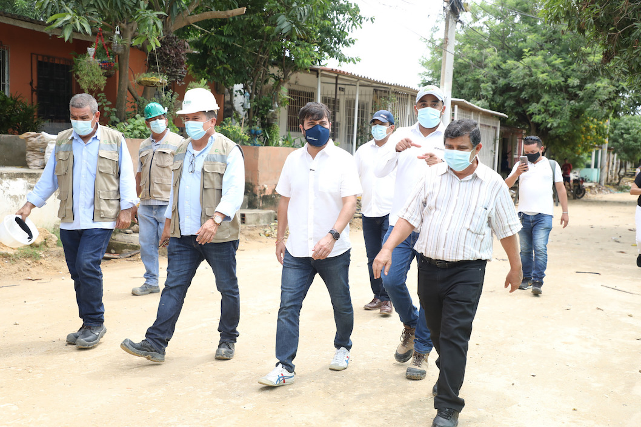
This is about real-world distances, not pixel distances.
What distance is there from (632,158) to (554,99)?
19.5m

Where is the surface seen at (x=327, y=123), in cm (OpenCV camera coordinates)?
(5, -65, 408)

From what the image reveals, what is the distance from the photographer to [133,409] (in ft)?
11.5

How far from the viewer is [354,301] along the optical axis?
21.3 feet

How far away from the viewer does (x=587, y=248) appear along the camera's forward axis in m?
11.1

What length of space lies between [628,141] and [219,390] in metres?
38.0

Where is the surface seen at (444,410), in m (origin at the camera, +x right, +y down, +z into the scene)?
(0.73, 1.16, 3.34)

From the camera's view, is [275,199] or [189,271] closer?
[189,271]

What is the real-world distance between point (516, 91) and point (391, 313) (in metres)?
20.0

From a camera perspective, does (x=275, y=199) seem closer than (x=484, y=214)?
No

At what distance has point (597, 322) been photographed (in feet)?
19.1

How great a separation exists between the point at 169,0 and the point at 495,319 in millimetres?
7552

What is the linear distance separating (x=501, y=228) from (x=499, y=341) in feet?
6.59

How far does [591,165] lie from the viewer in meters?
43.1

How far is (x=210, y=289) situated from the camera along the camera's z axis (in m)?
6.84

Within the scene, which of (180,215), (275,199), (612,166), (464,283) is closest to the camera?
(464,283)

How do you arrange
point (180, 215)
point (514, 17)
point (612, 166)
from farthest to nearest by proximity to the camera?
1. point (612, 166)
2. point (514, 17)
3. point (180, 215)

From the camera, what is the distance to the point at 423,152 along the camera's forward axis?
4.47 meters

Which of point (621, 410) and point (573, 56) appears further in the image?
point (573, 56)

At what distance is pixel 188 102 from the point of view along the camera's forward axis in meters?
4.35

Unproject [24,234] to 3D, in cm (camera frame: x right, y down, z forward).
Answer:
(-249, 17, 480)

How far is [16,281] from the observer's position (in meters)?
7.11

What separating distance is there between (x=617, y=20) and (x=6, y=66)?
11346mm
